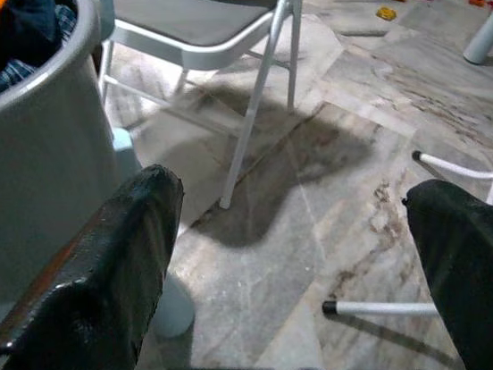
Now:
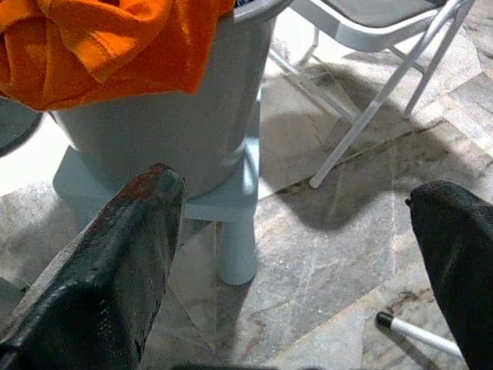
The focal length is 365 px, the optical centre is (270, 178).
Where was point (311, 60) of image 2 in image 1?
[186, 86]
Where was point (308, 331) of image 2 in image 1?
[264, 349]
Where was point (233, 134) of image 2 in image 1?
[100, 195]
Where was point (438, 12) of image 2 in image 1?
[273, 13]
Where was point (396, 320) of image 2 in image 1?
[340, 303]
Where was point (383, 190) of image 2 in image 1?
[291, 186]
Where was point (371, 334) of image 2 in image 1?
[323, 326]
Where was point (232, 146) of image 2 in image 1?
hidden
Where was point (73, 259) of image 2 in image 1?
on the gripper
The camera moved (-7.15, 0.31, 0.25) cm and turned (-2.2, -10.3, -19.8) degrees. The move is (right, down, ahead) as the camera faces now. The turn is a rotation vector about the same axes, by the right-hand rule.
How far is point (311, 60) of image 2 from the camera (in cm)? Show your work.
In image 1: (186, 86)
Lens distortion: small
Corrected for the turn = (186, 86) rotated by (2.2, 10.3, 19.8) degrees = (289, 61)
Shift in x = 289 − 311 = -22 px
Pixels from centre = 289 − 270 = 19 px
Depth = (focal length × move right − pixels from centre × move ahead) ÷ shift = (365 × (-7.15) − 19 × 0.25) ÷ (-22) = (-2609.75 − 4.75) ÷ (-22) = -2614.5 ÷ (-22) = 118.8 cm
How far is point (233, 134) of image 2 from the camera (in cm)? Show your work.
In image 1: (100, 195)
Lens distortion: small
Corrected for the turn = (100, 195) rotated by (2.2, 10.3, 19.8) degrees = (179, 136)
Shift in x = 179 − 233 = -54 px
Pixels from centre = 179 − 270 = -91 px
Depth = (focal length × move right − pixels from centre × move ahead) ÷ shift = (365 × (-7.15) − (-91) × 0.25) ÷ (-54) = (-2609.75 − (-22.75)) ÷ (-54) = -2587 ÷ (-54) = 47.9 cm
